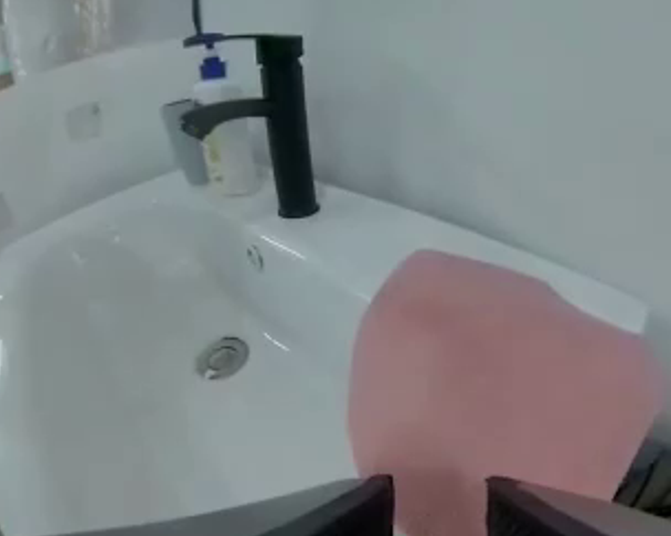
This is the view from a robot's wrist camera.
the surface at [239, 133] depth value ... 42 cm.
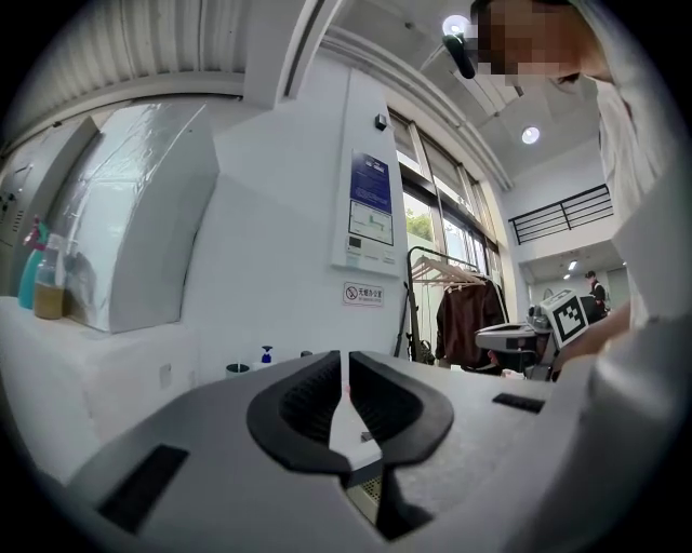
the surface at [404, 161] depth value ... 221 cm.
